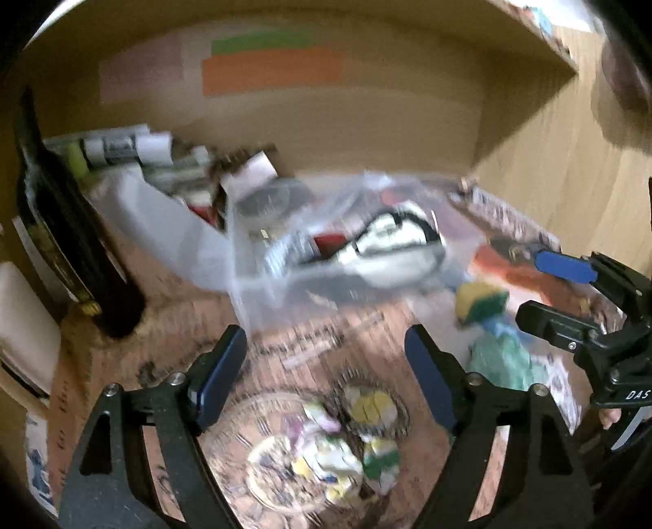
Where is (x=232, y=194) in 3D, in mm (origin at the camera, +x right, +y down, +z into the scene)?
(-106, -78, 264)

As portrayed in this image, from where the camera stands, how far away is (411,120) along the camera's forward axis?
1.226ft

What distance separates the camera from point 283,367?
193mm

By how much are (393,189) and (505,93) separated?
12.92 inches

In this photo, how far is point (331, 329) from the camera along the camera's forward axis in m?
0.222

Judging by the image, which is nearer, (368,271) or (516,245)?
(368,271)

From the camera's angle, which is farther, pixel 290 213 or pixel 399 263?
pixel 290 213

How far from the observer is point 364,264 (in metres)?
0.189

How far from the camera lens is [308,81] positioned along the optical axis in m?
0.298

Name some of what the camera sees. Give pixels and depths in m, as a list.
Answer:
- sponge (481,301): 0.207 m

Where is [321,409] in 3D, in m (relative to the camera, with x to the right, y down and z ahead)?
(-0.003, 0.100, 0.148)

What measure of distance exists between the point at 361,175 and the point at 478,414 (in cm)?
42.1

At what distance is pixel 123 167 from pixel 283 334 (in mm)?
244

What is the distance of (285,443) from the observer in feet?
0.462

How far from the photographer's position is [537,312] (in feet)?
0.305

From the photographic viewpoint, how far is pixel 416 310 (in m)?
0.239

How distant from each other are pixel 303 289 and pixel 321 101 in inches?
11.75

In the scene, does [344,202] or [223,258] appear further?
[344,202]
